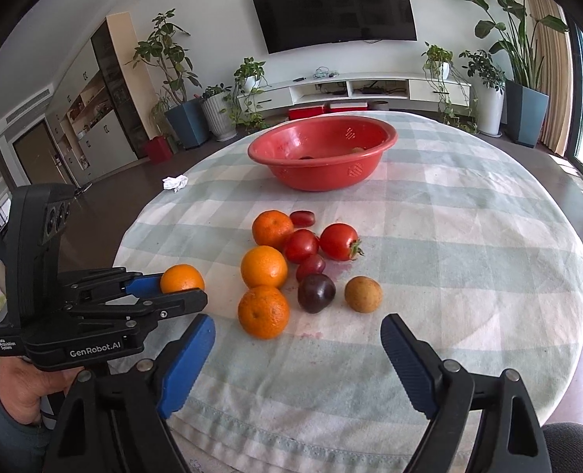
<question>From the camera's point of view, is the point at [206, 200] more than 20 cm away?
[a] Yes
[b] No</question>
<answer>[a] Yes</answer>
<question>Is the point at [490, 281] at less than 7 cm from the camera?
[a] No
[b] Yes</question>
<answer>[a] No</answer>
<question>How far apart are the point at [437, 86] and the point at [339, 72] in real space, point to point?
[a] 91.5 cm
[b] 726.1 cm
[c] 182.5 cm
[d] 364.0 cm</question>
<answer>[a] 91.5 cm</answer>
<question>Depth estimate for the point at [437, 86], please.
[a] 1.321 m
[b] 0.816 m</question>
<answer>[a] 1.321 m</answer>
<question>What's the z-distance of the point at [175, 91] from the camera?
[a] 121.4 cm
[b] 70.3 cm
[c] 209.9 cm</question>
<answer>[c] 209.9 cm</answer>
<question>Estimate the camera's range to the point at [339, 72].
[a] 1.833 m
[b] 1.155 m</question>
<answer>[a] 1.833 m</answer>
